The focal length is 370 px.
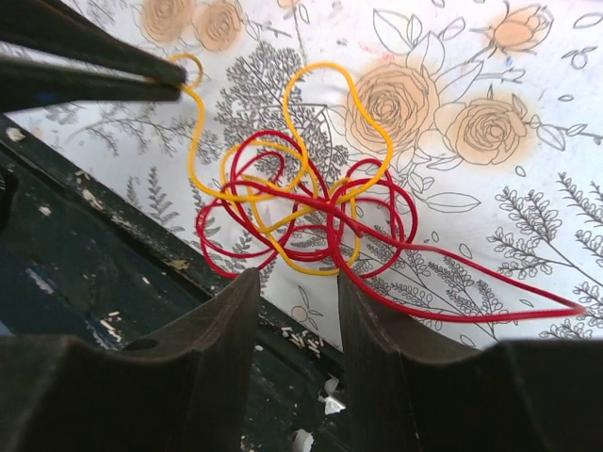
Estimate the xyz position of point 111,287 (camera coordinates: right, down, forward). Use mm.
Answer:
(-125, 38, 242)

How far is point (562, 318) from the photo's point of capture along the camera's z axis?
0.449 feet

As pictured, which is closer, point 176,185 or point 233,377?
point 233,377

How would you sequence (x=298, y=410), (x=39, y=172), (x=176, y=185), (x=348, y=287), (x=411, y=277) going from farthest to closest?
(x=39, y=172)
(x=176, y=185)
(x=298, y=410)
(x=411, y=277)
(x=348, y=287)

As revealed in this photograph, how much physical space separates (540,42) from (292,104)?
10.4 centimetres

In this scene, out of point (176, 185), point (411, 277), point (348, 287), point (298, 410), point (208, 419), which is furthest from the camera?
point (176, 185)

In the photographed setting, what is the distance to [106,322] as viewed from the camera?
244 millimetres

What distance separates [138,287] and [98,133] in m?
0.103

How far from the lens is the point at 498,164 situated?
144mm

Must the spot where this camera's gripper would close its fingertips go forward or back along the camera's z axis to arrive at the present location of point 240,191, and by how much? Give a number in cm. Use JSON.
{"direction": "forward", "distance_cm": 4.5}

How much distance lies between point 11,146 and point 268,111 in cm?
24.0

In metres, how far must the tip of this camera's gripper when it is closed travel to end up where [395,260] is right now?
0.044

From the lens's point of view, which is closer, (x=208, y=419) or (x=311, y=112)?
(x=208, y=419)

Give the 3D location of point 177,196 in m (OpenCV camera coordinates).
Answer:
(-0.071, -0.019, 0.212)

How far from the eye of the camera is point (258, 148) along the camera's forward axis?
0.619 feet

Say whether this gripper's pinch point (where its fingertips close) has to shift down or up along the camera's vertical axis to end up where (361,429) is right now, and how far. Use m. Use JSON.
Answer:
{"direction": "down", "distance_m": 0.030}

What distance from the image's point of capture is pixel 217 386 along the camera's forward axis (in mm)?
75

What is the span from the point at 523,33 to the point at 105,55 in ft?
0.488

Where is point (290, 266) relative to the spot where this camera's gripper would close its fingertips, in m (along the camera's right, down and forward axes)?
(-0.004, -0.001, 0.034)

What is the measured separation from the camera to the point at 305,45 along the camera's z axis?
17.7 cm

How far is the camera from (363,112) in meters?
0.166

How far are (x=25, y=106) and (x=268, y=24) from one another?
12.3 centimetres

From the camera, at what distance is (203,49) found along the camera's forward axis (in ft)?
0.662

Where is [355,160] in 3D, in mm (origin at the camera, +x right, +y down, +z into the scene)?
(24, -32, 168)

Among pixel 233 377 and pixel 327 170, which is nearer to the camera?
pixel 233 377

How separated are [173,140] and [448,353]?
0.627ft

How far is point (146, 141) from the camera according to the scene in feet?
0.724
